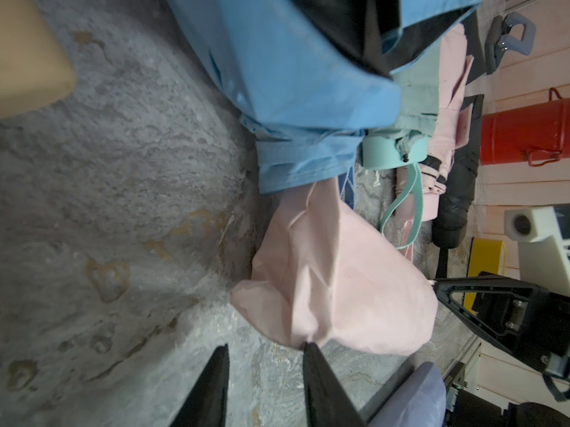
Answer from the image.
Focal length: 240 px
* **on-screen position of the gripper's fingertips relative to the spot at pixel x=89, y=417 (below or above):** above
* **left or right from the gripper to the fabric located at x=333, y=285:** right
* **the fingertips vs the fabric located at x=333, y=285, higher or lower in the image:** lower
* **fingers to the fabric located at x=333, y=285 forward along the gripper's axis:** 7 millimetres
